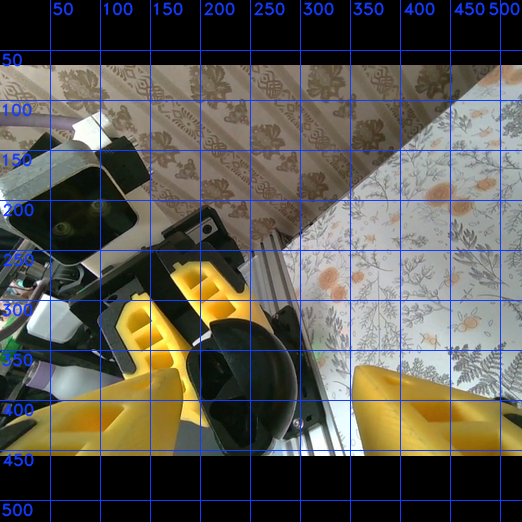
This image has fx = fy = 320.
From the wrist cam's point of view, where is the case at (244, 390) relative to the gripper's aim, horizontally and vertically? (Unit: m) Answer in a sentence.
The planar move that aligns the end effector with the case at (244, 390) is 0.007 metres left and 0.010 metres down.
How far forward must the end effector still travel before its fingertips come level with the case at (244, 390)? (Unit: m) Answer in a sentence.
Ignoring sideways offset, the case at (244, 390) is ahead of the fingertips along the tool axis by 0.006 metres.
